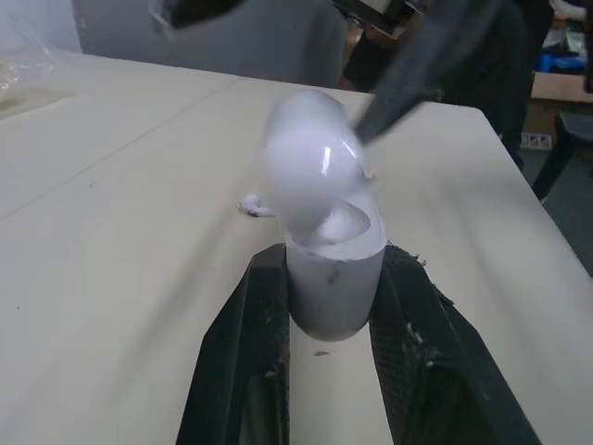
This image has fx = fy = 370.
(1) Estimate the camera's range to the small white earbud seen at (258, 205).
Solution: 27.7 cm
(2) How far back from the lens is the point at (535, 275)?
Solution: 23.9 cm
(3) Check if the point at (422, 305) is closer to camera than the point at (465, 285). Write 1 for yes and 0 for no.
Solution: 1
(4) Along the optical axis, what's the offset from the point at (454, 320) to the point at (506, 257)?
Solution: 18.8 cm
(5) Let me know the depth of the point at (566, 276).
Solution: 24.1 cm
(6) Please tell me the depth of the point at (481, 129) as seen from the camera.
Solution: 48.9 cm
